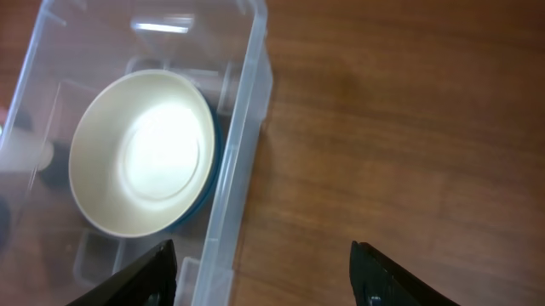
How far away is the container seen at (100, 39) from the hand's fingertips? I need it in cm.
41.2 cm.
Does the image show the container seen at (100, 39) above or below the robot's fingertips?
Above.
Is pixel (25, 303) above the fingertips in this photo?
No.
